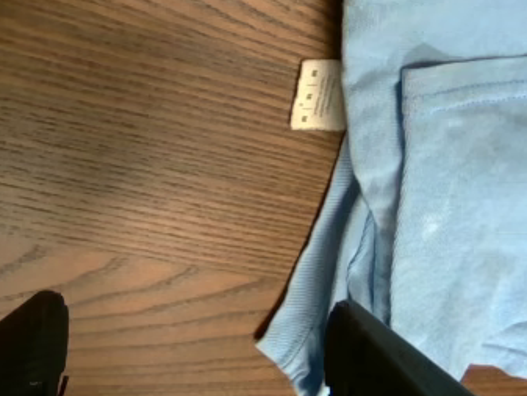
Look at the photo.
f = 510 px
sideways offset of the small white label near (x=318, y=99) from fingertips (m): 0.04 to the right
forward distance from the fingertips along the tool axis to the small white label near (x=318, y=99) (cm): 10
